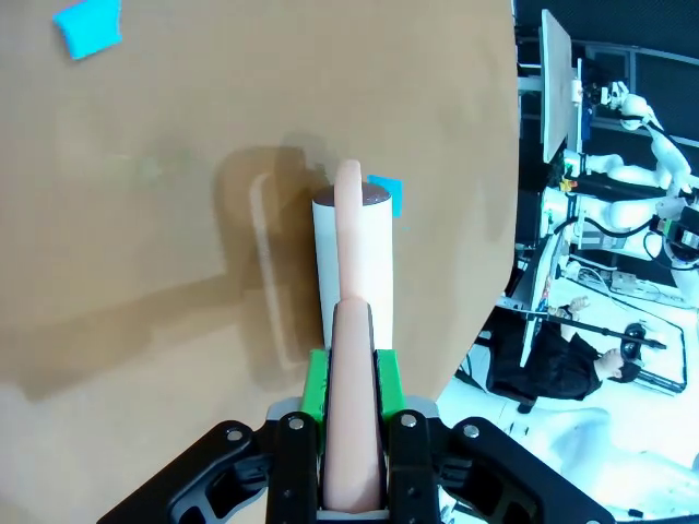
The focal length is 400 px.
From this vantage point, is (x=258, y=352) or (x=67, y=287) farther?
(x=258, y=352)

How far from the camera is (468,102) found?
1.254 ft

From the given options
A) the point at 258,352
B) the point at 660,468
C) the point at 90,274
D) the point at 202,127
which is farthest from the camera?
the point at 660,468

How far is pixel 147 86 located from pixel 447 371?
18.02 inches

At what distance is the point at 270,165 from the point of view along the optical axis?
0.608 feet

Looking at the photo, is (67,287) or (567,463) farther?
(567,463)

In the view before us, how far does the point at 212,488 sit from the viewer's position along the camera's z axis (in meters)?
0.084

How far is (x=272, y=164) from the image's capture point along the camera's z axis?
0.186 metres

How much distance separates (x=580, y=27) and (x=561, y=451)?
4.329 metres

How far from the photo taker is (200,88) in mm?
144

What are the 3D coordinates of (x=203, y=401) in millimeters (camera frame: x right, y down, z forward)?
(-71, 65, 176)

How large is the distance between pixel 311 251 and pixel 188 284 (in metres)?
0.082

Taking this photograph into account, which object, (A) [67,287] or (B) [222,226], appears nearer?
(A) [67,287]

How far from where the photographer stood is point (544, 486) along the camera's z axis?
0.075 metres

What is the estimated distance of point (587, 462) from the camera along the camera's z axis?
507 millimetres

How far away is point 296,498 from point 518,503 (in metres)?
0.052

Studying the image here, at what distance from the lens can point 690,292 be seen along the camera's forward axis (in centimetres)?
55.3

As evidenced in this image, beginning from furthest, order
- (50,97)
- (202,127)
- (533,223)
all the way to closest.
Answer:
(533,223) → (202,127) → (50,97)

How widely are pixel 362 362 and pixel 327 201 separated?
8.6 cm

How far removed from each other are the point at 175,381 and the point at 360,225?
0.107m

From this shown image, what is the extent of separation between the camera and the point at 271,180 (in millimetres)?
188

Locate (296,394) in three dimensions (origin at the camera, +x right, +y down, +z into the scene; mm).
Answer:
(-33, 79, 237)

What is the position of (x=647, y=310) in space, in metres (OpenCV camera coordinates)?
(3.220, 0.461, 3.413)
